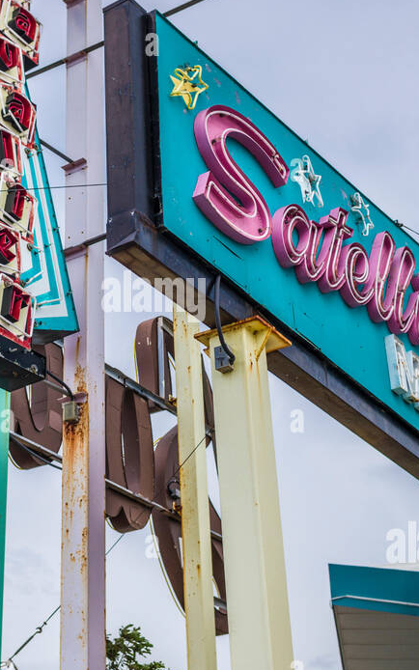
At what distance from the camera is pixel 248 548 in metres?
11.7

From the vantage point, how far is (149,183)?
489 inches

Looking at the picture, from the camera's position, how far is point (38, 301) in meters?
12.2

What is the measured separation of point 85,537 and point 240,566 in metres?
1.46

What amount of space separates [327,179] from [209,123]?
3259 mm

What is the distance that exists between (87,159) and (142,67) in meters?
1.21

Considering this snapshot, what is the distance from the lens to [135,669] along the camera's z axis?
47.5 feet

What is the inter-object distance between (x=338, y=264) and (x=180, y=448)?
4.50 m

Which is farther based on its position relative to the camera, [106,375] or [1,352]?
[106,375]

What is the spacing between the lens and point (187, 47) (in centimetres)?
1375

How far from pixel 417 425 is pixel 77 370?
616 cm

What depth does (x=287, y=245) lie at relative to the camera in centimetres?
1449

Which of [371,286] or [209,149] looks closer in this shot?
[209,149]

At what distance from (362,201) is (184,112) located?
4793 millimetres

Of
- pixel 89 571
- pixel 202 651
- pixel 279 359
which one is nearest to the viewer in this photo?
pixel 89 571

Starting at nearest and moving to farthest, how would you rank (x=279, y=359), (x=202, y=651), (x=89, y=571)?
(x=89, y=571)
(x=279, y=359)
(x=202, y=651)

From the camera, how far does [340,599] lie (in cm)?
1788

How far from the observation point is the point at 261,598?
1136cm

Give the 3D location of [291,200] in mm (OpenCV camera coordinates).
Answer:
(984, -1629, 15256)

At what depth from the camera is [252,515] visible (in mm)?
11755

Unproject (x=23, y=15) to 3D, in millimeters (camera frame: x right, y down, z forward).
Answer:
(-2077, -3568, 13980)

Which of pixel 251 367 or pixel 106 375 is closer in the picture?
pixel 251 367

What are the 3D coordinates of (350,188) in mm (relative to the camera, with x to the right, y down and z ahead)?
(1910, -1979, 17097)
